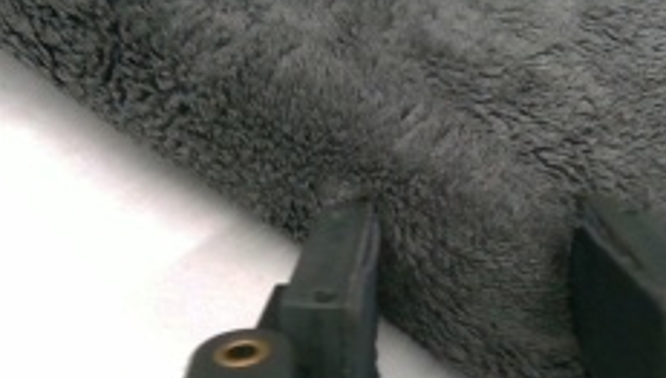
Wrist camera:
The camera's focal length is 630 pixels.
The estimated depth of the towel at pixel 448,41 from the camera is 108mm.
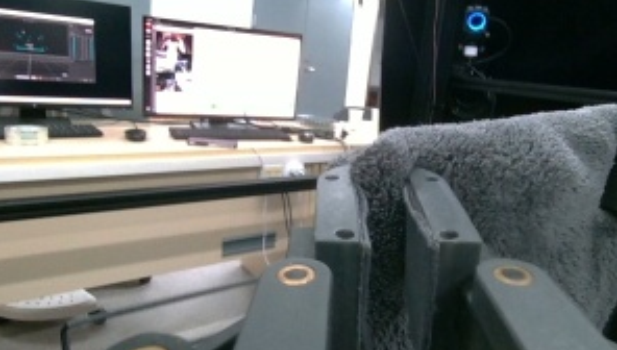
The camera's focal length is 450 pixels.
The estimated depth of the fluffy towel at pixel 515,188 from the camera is 132mm.
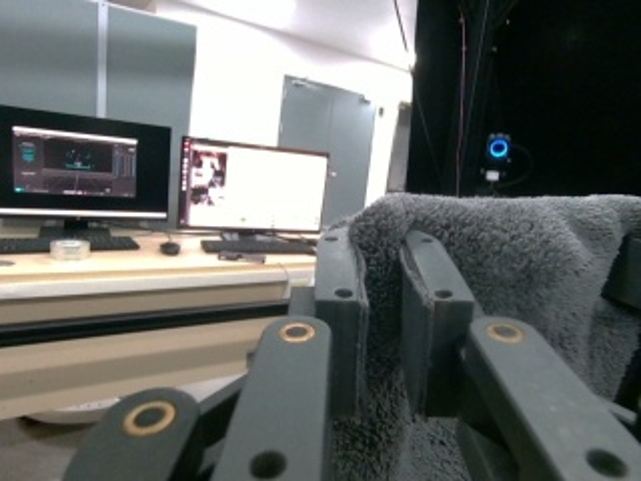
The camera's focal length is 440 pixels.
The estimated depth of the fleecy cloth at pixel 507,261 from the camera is 131mm.
